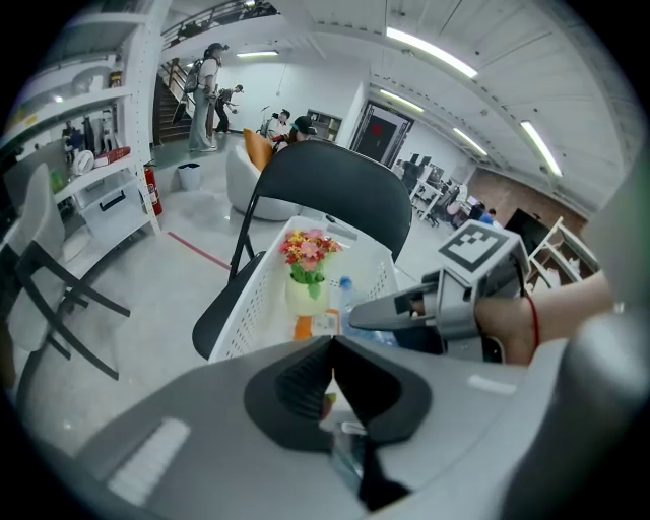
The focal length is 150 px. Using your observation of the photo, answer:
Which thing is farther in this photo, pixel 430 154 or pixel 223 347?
pixel 430 154

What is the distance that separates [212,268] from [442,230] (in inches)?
174.06

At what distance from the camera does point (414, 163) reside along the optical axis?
11.532 feet

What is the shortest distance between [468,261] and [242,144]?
5.356ft

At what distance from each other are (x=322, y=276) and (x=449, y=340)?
0.295 meters

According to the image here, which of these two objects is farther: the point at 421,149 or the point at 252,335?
the point at 421,149

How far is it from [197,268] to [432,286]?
1.158m

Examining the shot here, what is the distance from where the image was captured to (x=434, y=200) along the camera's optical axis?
269.5 centimetres

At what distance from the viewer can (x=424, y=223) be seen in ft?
9.801

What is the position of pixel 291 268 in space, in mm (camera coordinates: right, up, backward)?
(-87, -22, -345)

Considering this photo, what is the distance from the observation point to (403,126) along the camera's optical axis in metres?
4.219

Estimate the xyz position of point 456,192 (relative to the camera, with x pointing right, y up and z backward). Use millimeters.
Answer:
(2654, 1406, -2521)

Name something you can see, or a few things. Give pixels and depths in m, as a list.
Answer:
- basket (249, 306): 0.201 m

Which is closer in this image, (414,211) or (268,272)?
(268,272)

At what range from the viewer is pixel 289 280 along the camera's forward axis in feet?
1.140

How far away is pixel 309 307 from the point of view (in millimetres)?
329

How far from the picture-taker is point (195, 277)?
75.8 centimetres

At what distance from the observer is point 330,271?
44.9 centimetres
